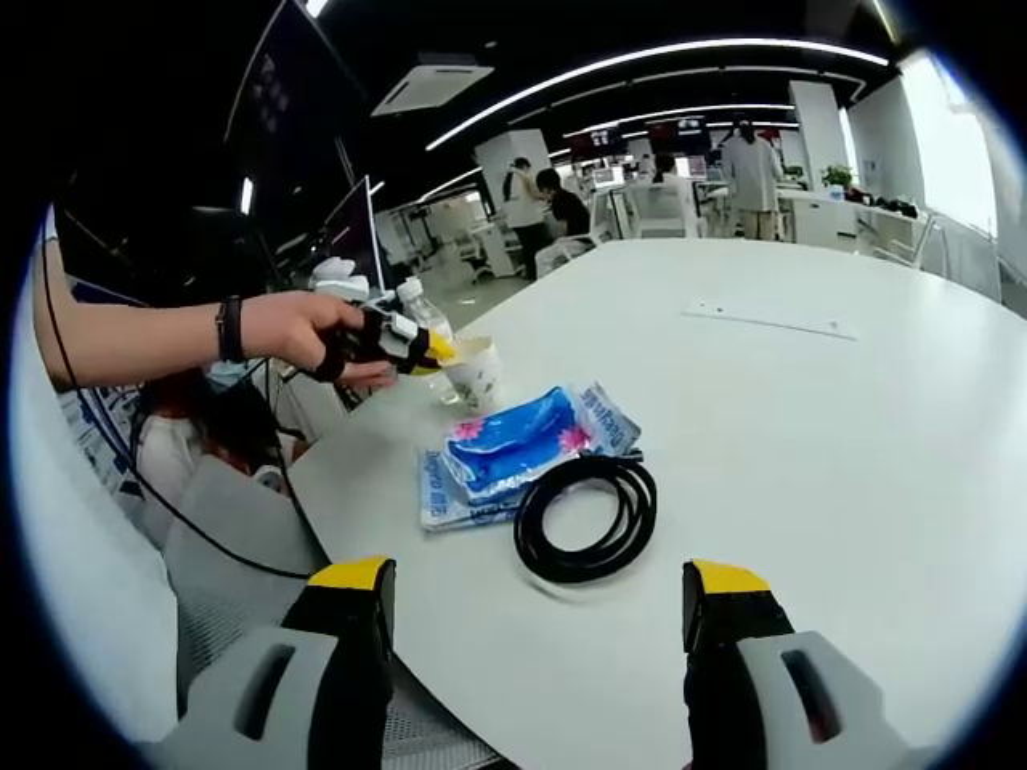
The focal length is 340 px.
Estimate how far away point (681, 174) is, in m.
2.460
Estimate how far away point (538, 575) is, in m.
0.213
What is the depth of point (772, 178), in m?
1.645
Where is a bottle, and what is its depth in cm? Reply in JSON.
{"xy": [419, 308], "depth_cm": 40.3}
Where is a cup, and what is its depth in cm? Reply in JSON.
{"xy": [472, 369], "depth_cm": 38.1}
